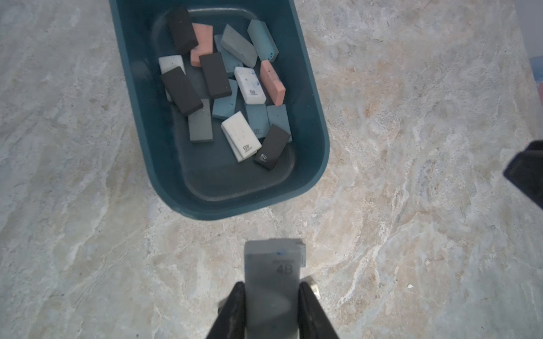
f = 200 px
The distance from the camera to the grey eraser located at column 273, row 263 is 0.08 metres.
In camera coordinates, the spot at column 255, row 297 has a depth of 0.08 metres.
Seen from the camera, the spot at column 325, row 22 lies at a depth of 0.30 metres.
The depth at the spot at column 88, row 260 is 0.20 metres.
